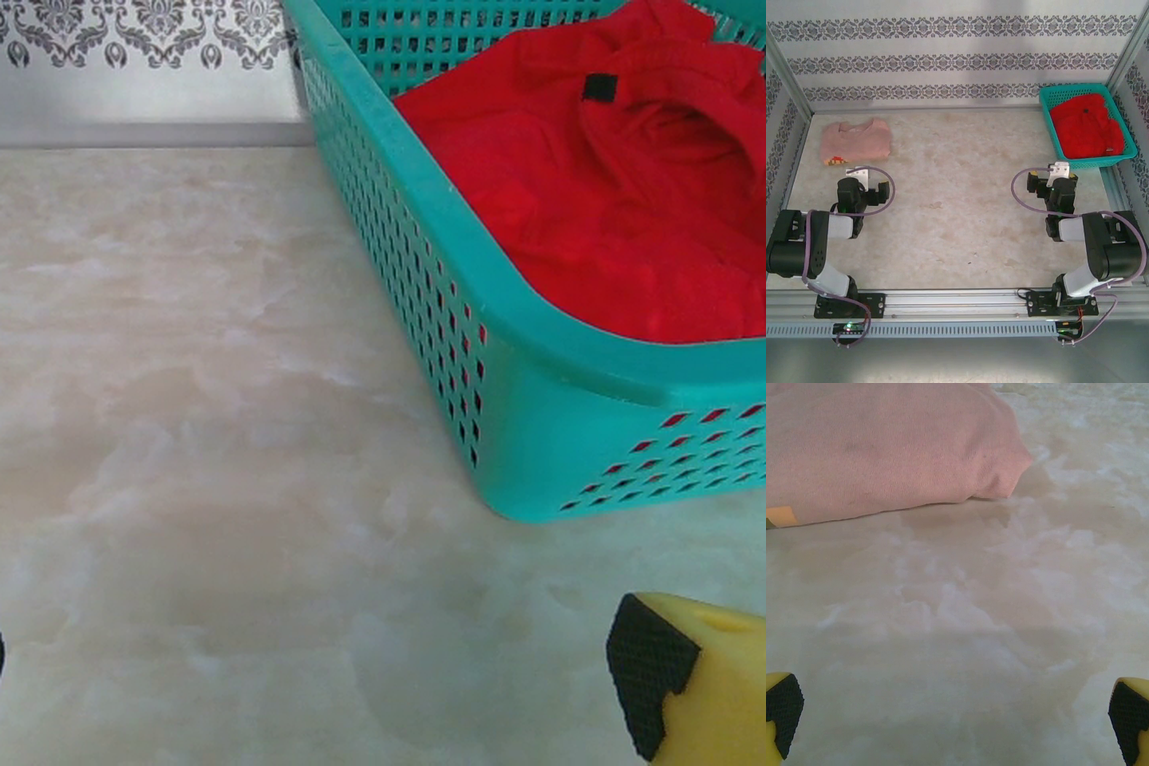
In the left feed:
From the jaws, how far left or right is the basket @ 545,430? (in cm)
right by 5.8
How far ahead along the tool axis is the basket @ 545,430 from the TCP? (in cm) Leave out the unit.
6.4
